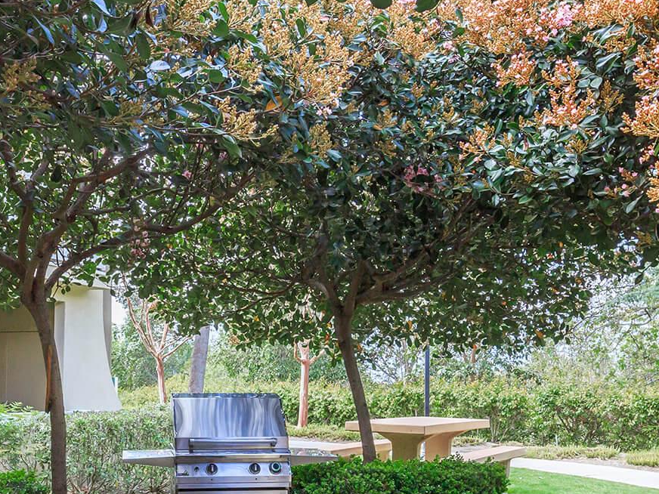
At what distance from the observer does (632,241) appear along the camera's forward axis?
689 centimetres

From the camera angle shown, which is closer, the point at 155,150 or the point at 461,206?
the point at 155,150

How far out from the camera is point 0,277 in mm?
6953

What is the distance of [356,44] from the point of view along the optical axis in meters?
6.87

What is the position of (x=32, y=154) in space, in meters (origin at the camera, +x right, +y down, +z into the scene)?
(-2.10, -0.64, 5.92)

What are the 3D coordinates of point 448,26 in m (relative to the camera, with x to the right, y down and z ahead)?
(0.86, -1.64, 6.97)

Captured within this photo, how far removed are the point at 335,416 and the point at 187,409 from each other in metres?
15.5

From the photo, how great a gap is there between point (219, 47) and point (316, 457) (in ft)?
10.3

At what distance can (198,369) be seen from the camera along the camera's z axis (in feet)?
68.9

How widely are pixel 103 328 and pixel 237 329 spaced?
790 centimetres

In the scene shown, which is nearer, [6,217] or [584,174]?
[584,174]

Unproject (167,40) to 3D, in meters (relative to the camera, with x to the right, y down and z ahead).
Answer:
(-0.93, -1.13, 4.88)

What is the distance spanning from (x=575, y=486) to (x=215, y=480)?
7297 millimetres

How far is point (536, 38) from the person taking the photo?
6189 millimetres

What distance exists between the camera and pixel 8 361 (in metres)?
15.7

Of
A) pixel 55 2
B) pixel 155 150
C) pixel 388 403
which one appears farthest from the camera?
pixel 388 403

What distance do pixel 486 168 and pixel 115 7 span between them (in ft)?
8.69

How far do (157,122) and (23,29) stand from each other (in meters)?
1.24

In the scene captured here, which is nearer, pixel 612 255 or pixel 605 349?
pixel 612 255

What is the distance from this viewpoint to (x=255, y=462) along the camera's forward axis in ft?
20.0

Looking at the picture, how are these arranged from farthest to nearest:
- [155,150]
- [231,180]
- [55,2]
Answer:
[231,180], [155,150], [55,2]

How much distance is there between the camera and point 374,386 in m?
21.7

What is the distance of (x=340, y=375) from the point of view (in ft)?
82.0
